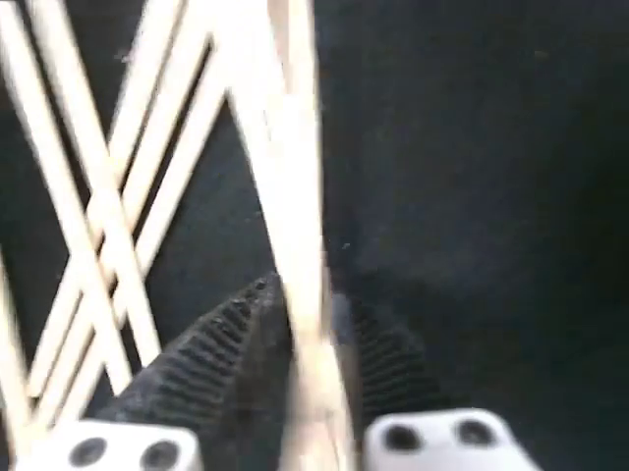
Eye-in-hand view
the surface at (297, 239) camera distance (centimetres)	11.3
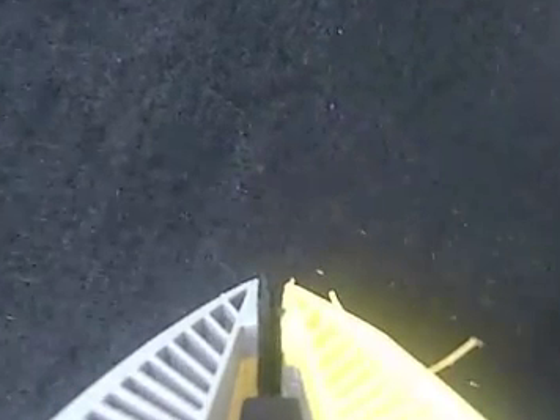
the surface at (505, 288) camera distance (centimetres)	17.5
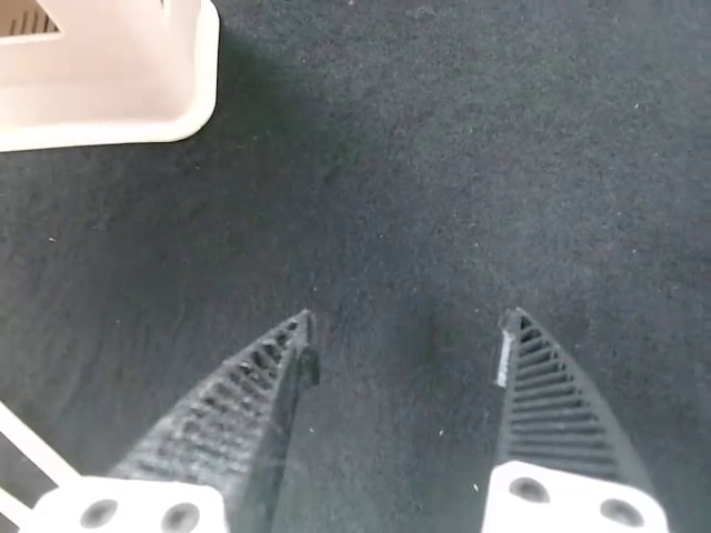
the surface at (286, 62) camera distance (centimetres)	19.8
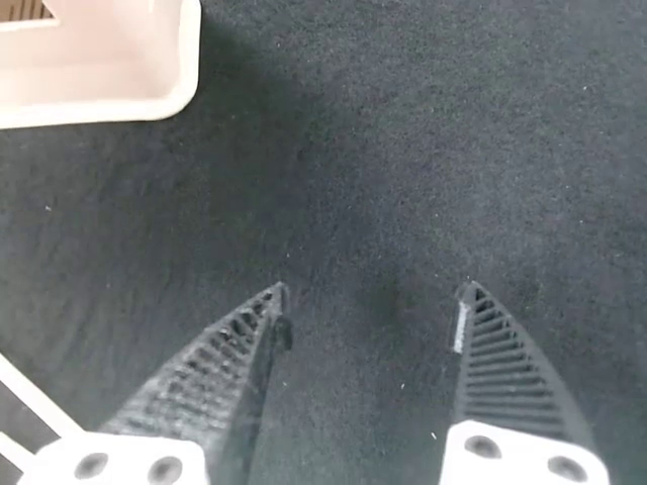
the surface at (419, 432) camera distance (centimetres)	15.4
